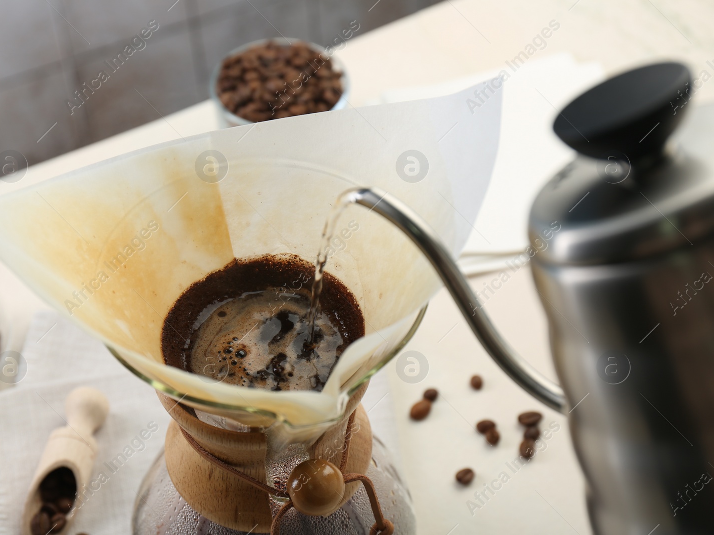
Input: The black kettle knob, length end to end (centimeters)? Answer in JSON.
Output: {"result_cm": 3.9}
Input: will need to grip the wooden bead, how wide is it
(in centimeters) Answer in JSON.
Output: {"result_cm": 2.2}
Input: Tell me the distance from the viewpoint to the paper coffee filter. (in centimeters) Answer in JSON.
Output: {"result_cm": 46.0}
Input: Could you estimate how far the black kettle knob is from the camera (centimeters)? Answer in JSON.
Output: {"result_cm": 30.1}
